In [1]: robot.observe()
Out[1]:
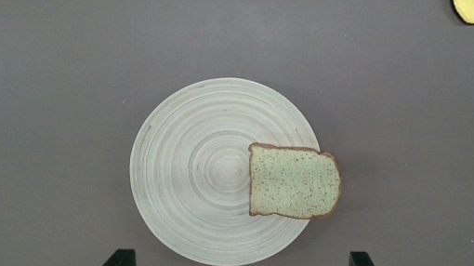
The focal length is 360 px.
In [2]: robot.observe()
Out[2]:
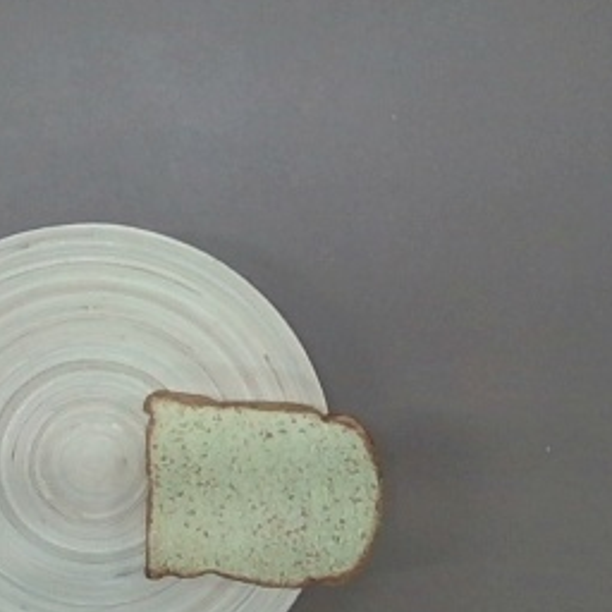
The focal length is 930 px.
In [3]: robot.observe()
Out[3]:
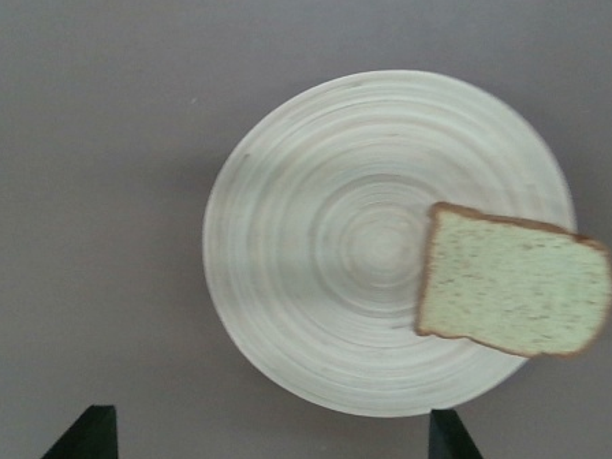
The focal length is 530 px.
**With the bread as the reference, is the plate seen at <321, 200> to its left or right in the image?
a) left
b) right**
a

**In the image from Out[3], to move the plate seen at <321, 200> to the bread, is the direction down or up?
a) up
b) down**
b

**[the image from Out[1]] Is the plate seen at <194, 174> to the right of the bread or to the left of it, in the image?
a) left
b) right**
a

